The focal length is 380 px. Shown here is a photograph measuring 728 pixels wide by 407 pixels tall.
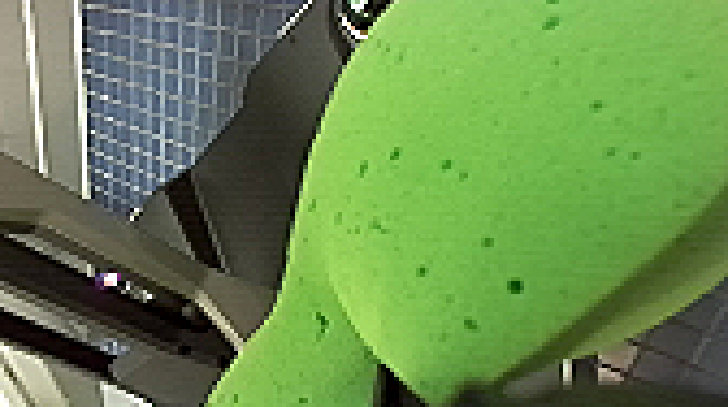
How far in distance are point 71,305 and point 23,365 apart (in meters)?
0.448

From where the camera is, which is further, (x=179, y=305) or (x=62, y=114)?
(x=62, y=114)

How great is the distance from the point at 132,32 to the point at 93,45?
161 mm

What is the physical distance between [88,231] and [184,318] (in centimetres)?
9.9

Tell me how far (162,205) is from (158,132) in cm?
45.9

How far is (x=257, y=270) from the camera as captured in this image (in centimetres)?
46.4

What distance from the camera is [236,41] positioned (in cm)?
72.7

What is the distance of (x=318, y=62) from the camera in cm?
35.3

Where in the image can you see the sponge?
(487, 184)

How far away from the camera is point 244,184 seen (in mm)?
469

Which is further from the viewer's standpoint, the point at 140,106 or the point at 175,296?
the point at 140,106

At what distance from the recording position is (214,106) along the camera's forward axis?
0.789m

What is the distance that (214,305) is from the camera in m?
0.299

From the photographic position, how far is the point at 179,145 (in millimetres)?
863

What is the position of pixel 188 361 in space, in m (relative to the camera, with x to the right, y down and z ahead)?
(-0.128, 0.120, 0.291)

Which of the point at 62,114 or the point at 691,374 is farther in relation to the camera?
the point at 62,114

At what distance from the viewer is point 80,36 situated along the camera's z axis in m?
0.945

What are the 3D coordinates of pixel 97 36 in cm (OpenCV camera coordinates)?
(-62.4, -41.5, 91.5)
